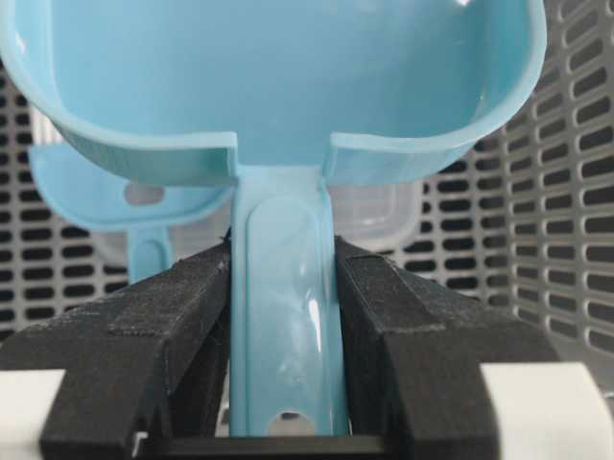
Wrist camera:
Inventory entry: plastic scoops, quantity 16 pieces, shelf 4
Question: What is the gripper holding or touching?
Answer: It is holding the handle of a light blue plastic object that looks like a dustpan.

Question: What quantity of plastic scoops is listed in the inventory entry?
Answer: 16 pieces

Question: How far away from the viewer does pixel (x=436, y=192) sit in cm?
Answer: Relative to the camera, pixel (x=436, y=192) sits at a depth of 43.6cm.

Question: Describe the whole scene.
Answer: A dark gripper is at the bottom of the view, with a light blue plastic dustpan-like object between its fingers. Below is a grey slotted basket that contains another, smaller-looking light blue item with a hole in its handle area and a clear or whitish plastic item.

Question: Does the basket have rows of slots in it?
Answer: Yes, it does.

